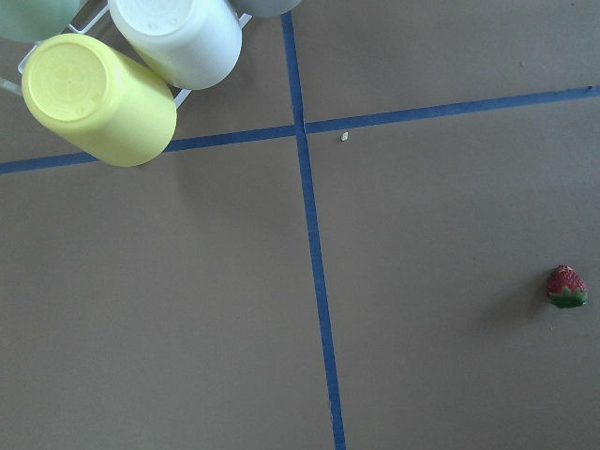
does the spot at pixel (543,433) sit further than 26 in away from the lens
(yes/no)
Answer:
No.
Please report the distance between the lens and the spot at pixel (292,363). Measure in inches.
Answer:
Approximately 15.6 in.
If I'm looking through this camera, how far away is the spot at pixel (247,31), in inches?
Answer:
About 15.4 in from the camera.
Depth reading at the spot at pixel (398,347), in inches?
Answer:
15.5 in from the camera.
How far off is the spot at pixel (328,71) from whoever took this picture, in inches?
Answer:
Around 15.4 in.
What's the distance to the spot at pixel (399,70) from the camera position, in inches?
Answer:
It's about 15.4 in away.
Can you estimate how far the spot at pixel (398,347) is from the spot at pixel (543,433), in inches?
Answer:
~6.0 in
